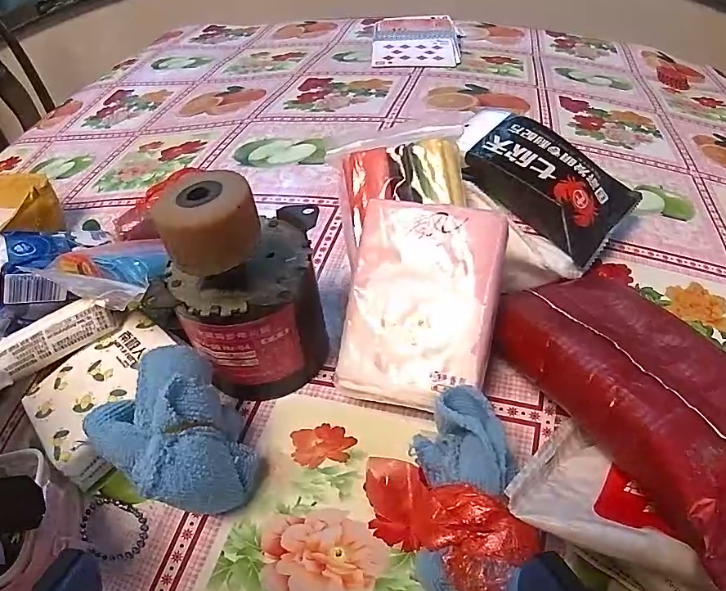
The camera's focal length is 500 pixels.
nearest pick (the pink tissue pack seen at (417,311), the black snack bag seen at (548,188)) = pink tissue pack
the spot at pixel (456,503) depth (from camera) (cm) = 14.2
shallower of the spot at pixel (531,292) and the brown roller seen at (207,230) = brown roller seen at (207,230)
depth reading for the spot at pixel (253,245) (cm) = 16.6
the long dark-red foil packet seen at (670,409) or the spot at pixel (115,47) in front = long dark-red foil packet seen at (670,409)
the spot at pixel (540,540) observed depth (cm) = 13.1
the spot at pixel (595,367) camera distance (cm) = 16.4
